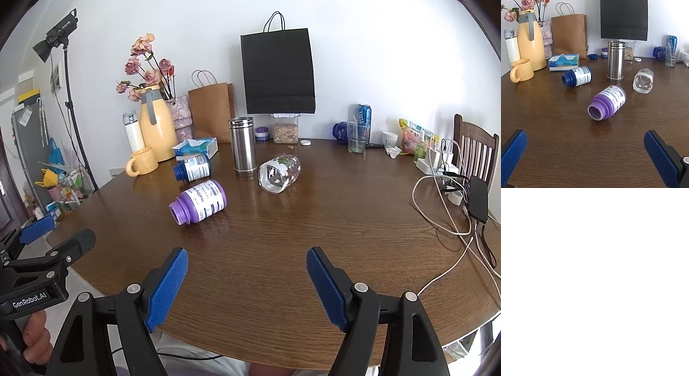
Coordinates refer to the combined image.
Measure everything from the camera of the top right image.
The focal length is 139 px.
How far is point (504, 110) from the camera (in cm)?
38.2
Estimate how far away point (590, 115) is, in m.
0.328
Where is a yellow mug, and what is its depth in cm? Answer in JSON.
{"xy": [521, 70], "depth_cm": 53.1}
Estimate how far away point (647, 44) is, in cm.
77.2
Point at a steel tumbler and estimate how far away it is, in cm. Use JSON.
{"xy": [616, 61], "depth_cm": 47.2}
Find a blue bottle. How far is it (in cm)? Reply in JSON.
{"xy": [577, 76], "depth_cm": 45.5}
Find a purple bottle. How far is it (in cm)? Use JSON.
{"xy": [606, 102], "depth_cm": 31.1}
